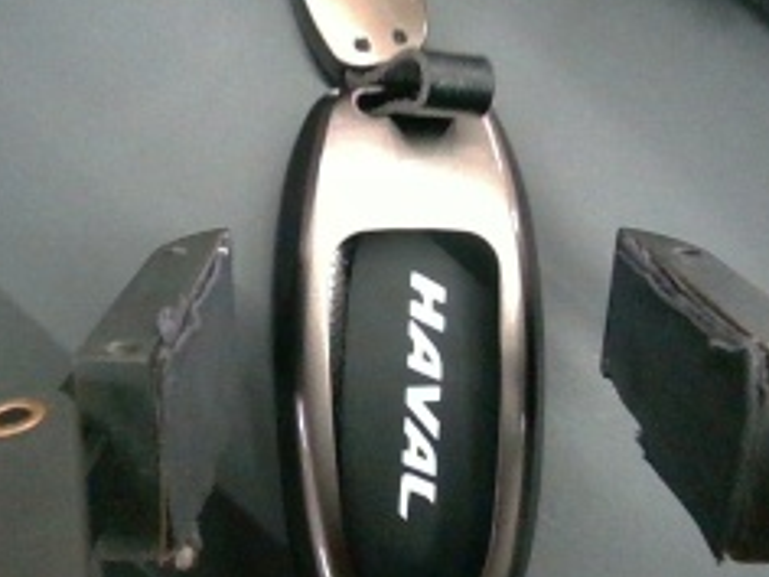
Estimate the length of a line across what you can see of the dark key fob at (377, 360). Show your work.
True span ≈ 3.1 cm
Edges: (281, 360), (536, 360)
Apparent span = 536 - 281 = 255 px
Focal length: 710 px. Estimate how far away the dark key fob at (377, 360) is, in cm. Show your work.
Depth = focal length × true span / apparent span = 710 × 3.1 / 255 = 8.6 cm
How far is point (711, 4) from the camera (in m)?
0.135
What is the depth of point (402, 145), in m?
0.090
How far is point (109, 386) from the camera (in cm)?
6.7
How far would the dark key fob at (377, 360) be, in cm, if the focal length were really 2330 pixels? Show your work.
Depth = focal length × true span / apparent span = 2330 × 3.1 / 255 = 28.3 cm
